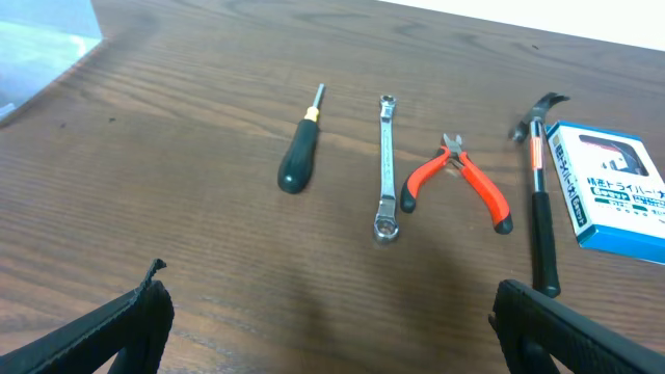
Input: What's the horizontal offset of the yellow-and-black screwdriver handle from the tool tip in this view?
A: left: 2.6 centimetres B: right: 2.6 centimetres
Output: A
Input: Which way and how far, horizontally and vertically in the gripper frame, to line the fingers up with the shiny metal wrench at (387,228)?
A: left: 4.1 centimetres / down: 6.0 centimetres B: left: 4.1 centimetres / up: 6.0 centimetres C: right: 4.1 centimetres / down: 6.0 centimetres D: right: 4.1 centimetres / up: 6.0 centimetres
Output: C
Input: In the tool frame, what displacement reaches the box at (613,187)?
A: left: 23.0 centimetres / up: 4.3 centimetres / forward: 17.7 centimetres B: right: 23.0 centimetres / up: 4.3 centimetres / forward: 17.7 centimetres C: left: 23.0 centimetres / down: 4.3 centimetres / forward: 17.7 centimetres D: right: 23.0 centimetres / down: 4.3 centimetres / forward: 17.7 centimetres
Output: D
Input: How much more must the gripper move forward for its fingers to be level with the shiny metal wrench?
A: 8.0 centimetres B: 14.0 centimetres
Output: B
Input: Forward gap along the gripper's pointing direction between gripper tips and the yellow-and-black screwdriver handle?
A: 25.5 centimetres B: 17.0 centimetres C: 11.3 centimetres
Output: B
